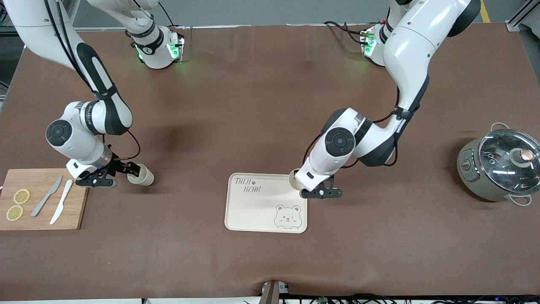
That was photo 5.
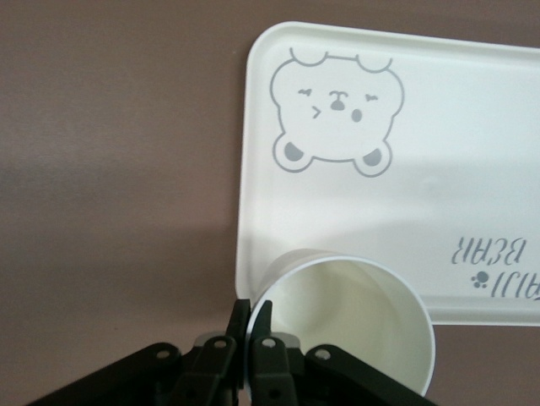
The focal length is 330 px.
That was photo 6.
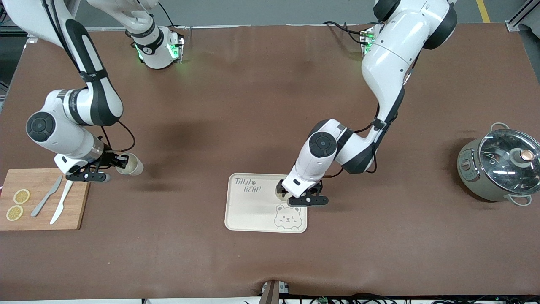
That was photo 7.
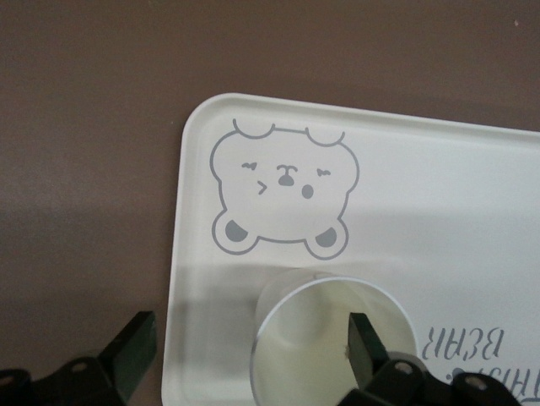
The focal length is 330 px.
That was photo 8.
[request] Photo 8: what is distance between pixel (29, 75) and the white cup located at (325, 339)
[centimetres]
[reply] Around 25.9 centimeters.
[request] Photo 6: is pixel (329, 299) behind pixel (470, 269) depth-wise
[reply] No.
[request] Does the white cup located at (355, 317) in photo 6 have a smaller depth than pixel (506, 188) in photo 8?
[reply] Yes.
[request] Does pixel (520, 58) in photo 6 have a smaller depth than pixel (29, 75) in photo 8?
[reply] No.
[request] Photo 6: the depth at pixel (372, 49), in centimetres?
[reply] Around 24.4 centimeters.
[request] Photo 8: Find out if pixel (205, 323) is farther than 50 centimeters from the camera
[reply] No.
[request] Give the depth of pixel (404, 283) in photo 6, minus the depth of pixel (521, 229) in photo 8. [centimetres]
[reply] -7.7 centimeters.
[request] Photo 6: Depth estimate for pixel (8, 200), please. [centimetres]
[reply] Around 23.7 centimeters.
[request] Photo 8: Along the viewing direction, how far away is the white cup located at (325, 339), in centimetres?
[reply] Around 22.1 centimeters.
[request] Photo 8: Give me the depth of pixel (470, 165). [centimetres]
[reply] Around 24.4 centimeters.
